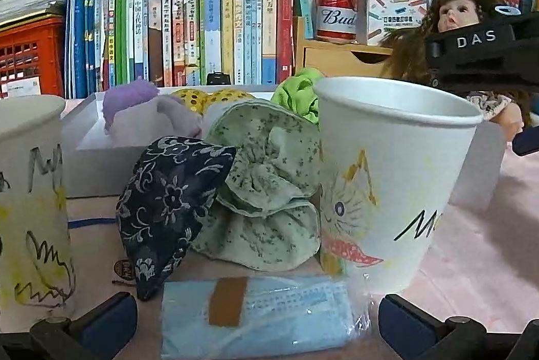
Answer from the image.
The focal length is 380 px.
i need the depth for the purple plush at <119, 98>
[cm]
Close to 30.7 centimetres.

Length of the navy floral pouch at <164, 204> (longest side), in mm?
I'd put the navy floral pouch at <164, 204> at 66 millimetres.

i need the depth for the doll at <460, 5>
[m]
0.437 metres from the camera.

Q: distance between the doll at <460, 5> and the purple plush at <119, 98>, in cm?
They're about 46.8 centimetres apart.

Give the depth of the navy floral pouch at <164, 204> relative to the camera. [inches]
The depth is 6.5 inches.

